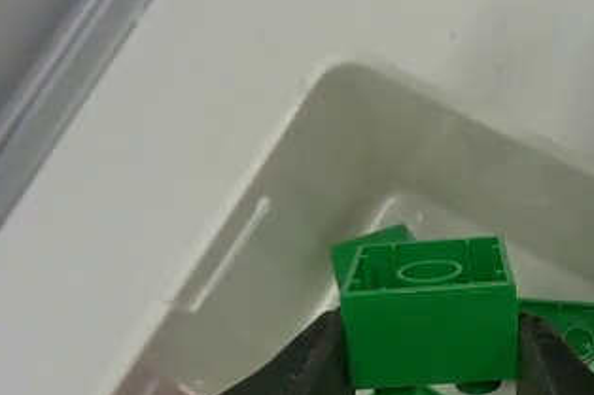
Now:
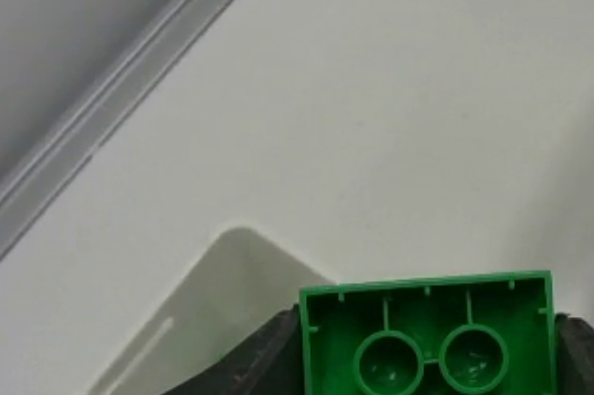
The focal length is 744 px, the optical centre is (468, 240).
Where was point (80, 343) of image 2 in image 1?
[156, 240]
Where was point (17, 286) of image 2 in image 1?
[75, 177]
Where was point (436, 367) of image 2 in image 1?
moved
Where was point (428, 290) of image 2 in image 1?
moved
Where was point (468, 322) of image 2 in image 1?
moved
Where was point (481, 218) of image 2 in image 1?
out of view
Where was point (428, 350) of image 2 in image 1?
moved
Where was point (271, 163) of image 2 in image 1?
out of view
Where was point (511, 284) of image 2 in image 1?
moved
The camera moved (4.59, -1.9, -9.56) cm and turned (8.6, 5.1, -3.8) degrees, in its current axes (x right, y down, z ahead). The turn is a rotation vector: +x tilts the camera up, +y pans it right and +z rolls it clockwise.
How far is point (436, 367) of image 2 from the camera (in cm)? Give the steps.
In image 1: it moved, so can't triangulate
Depth by eye ≈ 14.6 cm
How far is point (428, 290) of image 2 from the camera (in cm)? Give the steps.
In image 1: it moved, so can't triangulate
Depth by eye ≈ 14.7 cm
